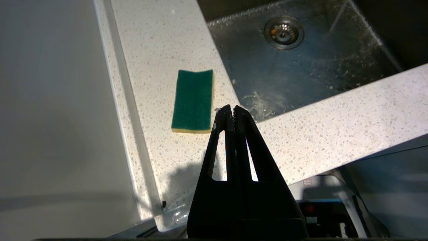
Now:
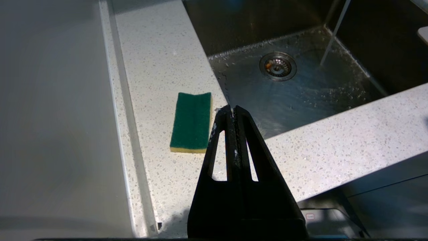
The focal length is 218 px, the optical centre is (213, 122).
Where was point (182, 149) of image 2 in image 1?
[184, 130]
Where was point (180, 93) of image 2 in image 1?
[180, 71]
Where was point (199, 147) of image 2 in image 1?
[200, 128]
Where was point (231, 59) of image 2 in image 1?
[234, 24]
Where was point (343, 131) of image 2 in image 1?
[349, 110]
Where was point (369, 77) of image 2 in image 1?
[381, 44]
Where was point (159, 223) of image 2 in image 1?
[164, 202]
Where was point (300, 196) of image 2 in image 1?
[301, 176]
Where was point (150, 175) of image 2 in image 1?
[153, 155]
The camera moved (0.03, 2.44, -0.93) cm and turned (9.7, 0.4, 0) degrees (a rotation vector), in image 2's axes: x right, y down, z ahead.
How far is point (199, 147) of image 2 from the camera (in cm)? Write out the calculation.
Match in image 1: (200, 128)
Lens distortion: small
Without the rotation = (200, 128) rotated by (-9.7, -0.4, 0) degrees = (198, 165)
Parallax in y = 165 - 147 = 18 px
Pixels from centre = 165 - 122 = 43 px
Depth = (focal length * move down - pixels from centre * move ahead) / parallax = (218 * 2.44 - 43 * (-0.93)) / 18 = (531.92 - (-39.99)) / 18 = 571.91 / 18 = 31.8 cm
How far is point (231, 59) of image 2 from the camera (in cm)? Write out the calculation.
Match in image 1: (234, 24)
Lens distortion: small
Without the rotation = (234, 24) rotated by (-9.7, -0.4, 0) degrees = (231, 66)
Parallax in y = 66 - 59 = 7 px, too small to triangulate
Estimated depth: about 72.0 cm
